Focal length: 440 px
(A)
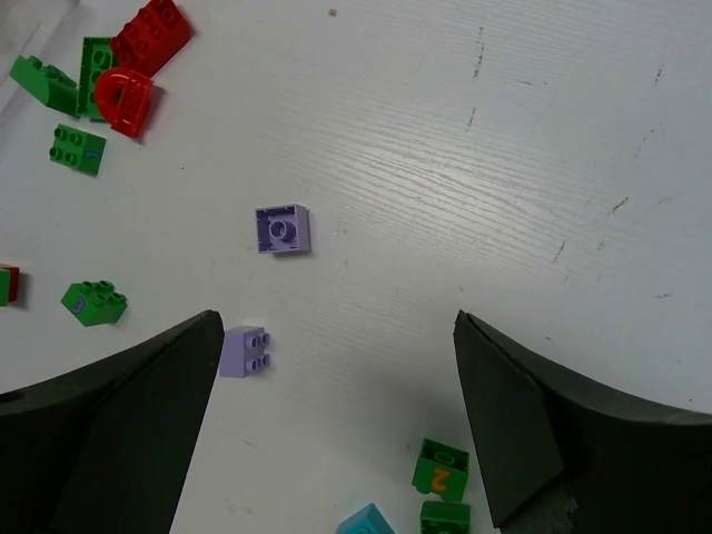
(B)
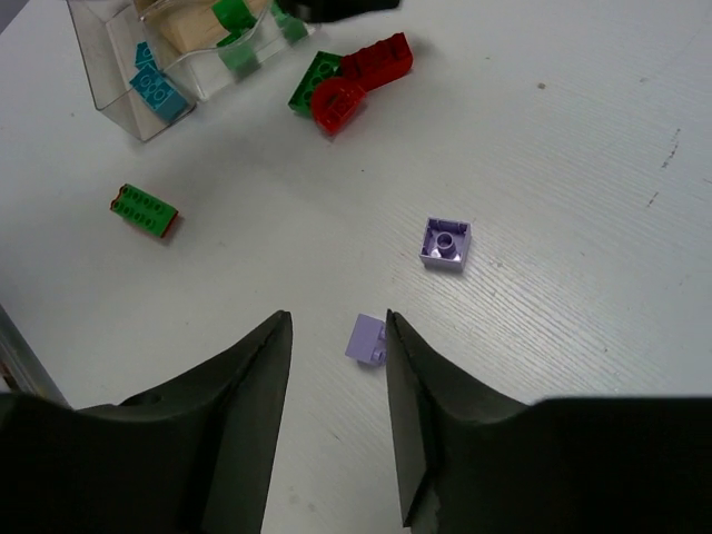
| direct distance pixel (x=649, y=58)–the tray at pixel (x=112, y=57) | 571 mm. |
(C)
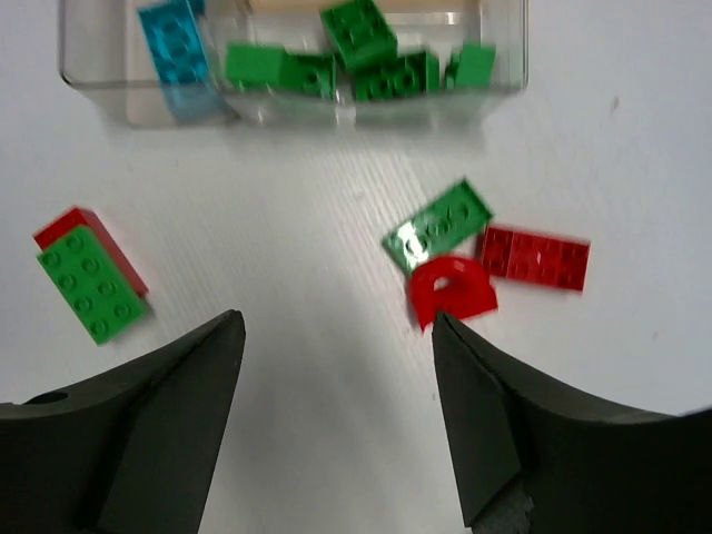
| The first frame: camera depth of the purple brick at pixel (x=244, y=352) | 302 mm. |
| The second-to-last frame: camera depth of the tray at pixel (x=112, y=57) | 529 mm. |
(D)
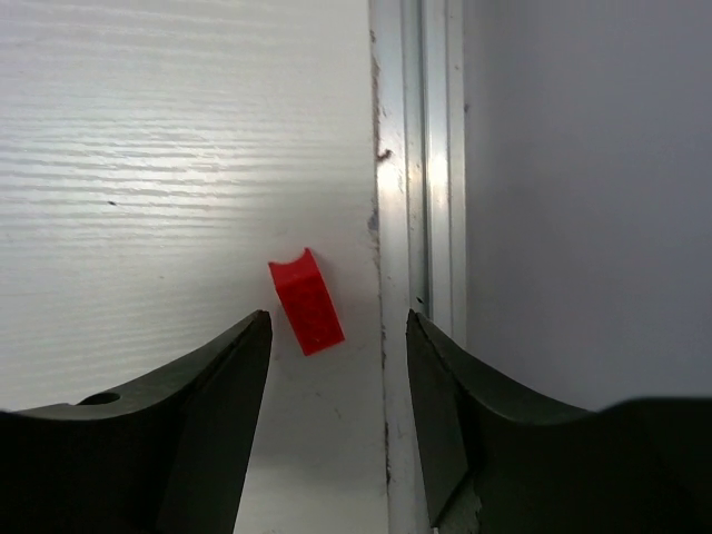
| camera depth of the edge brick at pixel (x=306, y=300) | 155 mm. |
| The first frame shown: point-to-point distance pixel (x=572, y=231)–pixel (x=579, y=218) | 9 mm. |
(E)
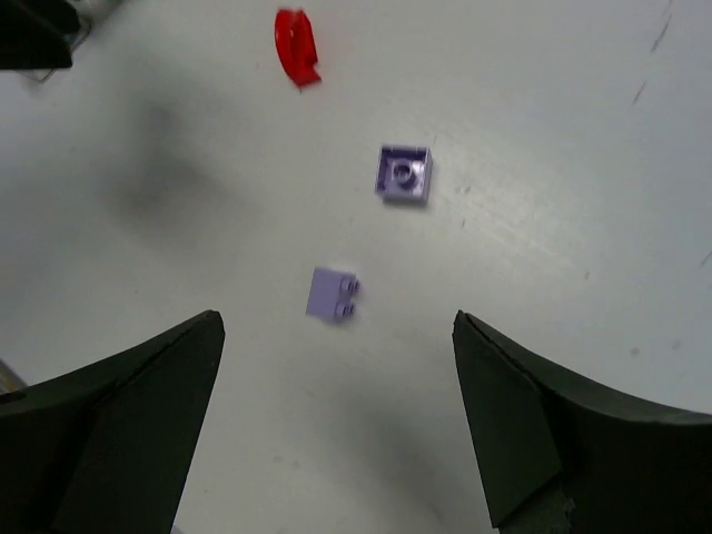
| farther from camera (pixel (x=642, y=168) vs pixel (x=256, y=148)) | Pixel (x=256, y=148). |
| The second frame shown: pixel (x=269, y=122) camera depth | 432 mm. |
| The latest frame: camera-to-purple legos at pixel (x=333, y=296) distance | 279 mm. |
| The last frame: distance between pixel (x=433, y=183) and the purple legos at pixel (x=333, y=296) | 102 mm. |
